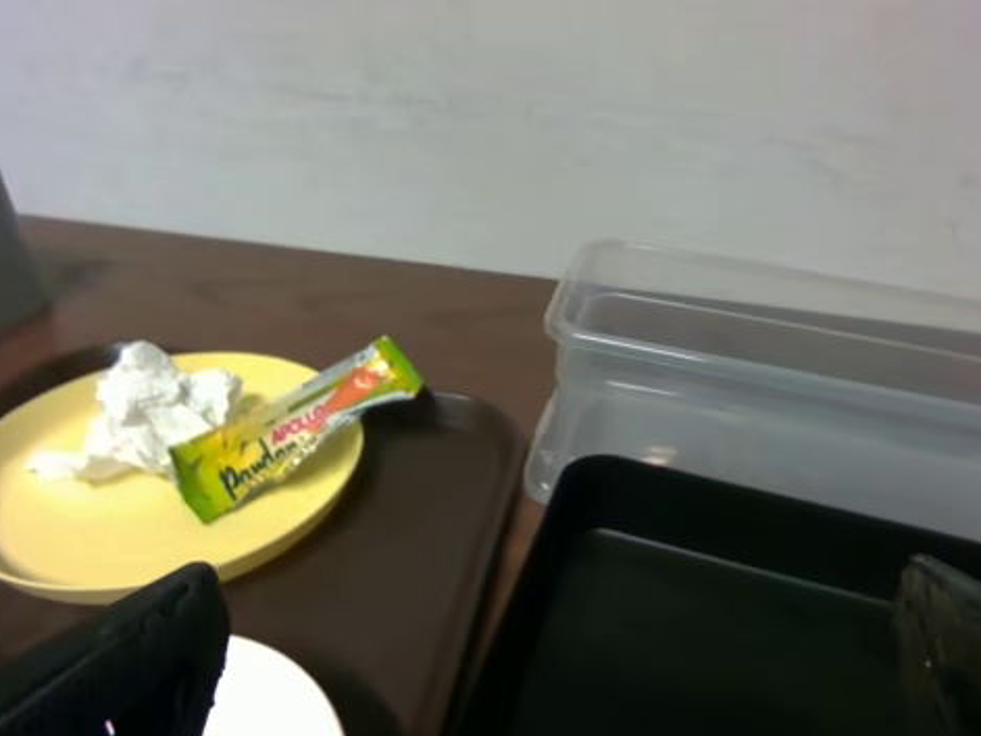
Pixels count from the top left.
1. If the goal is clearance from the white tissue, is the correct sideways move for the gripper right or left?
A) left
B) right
B
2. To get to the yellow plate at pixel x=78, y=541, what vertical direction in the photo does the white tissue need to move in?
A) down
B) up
A
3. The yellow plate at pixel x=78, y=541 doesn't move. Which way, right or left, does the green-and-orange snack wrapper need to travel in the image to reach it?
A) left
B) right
A
